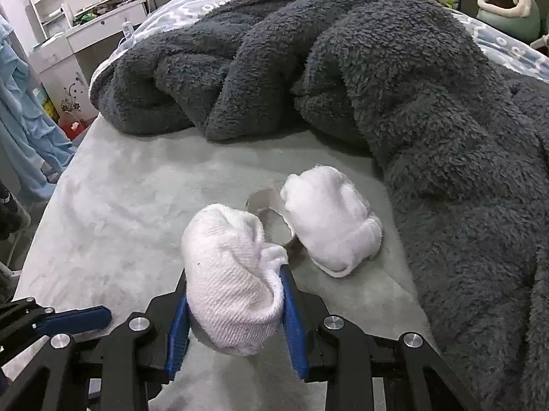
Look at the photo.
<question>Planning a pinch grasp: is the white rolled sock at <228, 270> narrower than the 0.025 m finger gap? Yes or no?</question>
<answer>no</answer>
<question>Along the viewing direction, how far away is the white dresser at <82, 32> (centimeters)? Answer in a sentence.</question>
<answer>From the lens, the white dresser at <82, 32> is about 112.0 cm away.</answer>
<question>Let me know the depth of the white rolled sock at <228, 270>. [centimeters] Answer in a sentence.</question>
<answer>The depth of the white rolled sock at <228, 270> is 9.4 cm.</answer>
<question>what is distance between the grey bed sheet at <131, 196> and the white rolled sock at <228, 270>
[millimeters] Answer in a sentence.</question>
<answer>A straight line from the grey bed sheet at <131, 196> to the white rolled sock at <228, 270> would be 214 mm long.</answer>
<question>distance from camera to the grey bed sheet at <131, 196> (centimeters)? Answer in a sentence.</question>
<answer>Relative to the camera, the grey bed sheet at <131, 196> sits at a depth of 27.6 cm.</answer>
